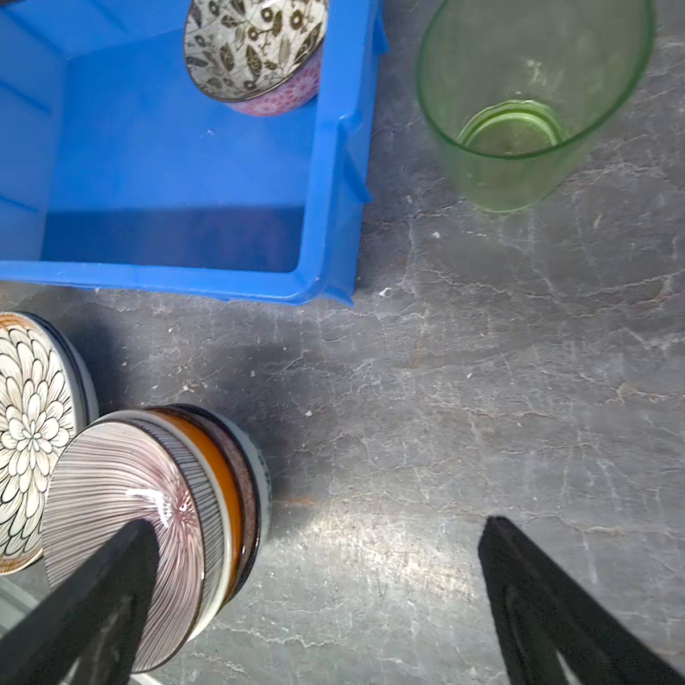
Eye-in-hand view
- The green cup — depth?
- From the lens, the green cup is about 23.2 centimeters away.
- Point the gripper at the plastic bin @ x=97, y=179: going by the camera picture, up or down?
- To point straight at the plastic bin, the robot's hand shifts in its camera picture up.
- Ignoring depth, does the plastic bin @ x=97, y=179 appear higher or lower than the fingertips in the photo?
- The plastic bin @ x=97, y=179 is higher in the photo.
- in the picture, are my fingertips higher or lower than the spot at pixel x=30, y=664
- In the picture, the fingertips appear higher than the spot at pixel x=30, y=664.
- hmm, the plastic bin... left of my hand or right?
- With respect to the fingers, the plastic bin is located on the left.
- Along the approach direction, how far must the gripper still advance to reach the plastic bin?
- Depth-wise, along the approach, the plastic bin lies in front of the fingers by 32.7 centimeters.
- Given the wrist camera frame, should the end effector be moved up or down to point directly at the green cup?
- In my own camera frame, to point at the green cup I have to go up.
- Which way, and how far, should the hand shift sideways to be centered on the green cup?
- In the left-right direction, the green cup is displaced from the claw by 12.5 centimeters to the right.
